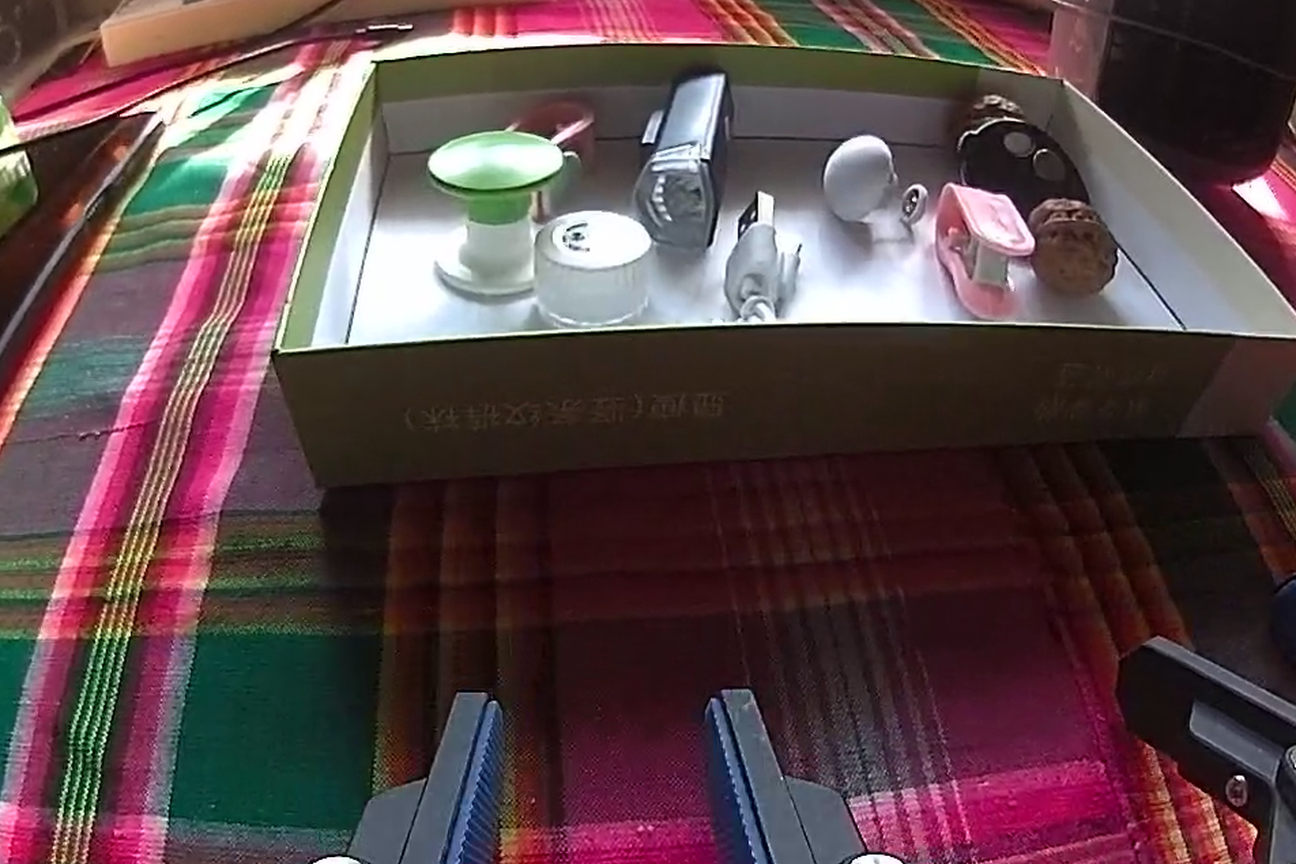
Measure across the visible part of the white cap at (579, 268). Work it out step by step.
Actual size ≈ 2.6 cm
Edge pixels: (535, 268), (648, 268)
Size in pixels = 648 − 535 = 113 px
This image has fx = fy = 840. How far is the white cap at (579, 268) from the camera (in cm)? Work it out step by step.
Depth = focal length × actual size / size in pixels = 840 × 2.6 / 113 = 19.3 cm
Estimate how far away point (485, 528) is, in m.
0.159
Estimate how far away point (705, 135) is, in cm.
20.6
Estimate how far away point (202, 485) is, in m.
0.167
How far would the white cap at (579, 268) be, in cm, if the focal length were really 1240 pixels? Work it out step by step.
Depth = focal length × actual size / size in pixels = 1240 × 2.6 / 113 = 28.5 cm
